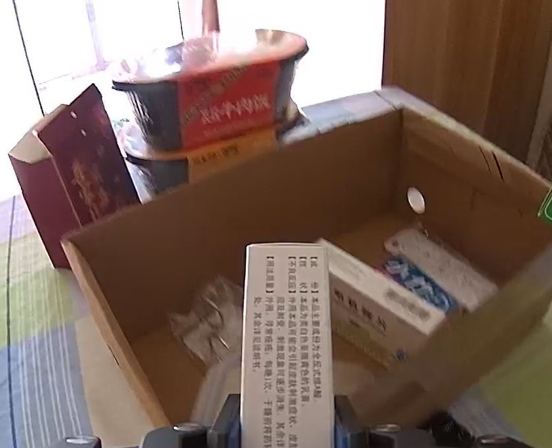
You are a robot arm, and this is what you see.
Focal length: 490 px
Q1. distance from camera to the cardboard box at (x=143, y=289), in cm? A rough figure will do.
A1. 38 cm

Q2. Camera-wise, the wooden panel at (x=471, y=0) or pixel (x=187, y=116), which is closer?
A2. Pixel (x=187, y=116)

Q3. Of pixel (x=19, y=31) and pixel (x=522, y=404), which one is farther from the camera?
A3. Pixel (x=19, y=31)

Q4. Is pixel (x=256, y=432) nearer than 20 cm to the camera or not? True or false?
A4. True

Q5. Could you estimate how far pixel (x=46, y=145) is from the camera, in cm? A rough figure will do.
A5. 38 cm

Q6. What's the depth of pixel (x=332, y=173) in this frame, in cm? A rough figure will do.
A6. 45 cm

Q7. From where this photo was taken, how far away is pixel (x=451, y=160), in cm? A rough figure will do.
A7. 43 cm

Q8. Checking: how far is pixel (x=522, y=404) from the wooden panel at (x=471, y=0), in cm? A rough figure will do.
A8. 76 cm

